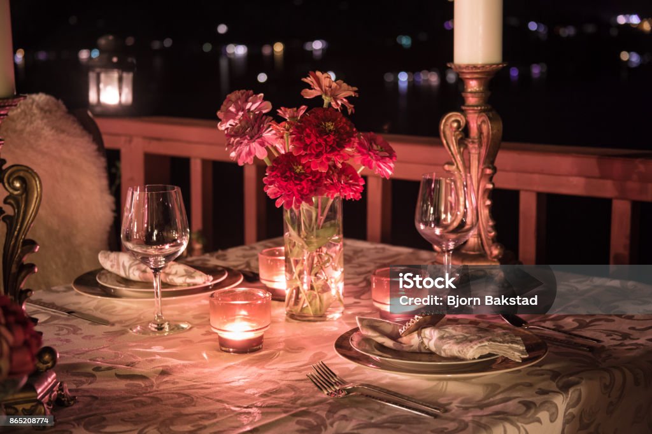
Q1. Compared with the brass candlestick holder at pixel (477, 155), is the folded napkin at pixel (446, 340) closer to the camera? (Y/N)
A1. Y

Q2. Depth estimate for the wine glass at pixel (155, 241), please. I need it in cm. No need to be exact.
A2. 172cm

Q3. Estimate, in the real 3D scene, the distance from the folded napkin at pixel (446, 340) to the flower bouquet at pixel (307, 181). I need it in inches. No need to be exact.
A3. 12in

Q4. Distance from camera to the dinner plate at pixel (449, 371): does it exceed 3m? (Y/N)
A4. N

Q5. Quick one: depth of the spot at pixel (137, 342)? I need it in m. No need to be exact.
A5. 1.71m

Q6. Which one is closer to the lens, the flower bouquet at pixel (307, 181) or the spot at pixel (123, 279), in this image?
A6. the flower bouquet at pixel (307, 181)

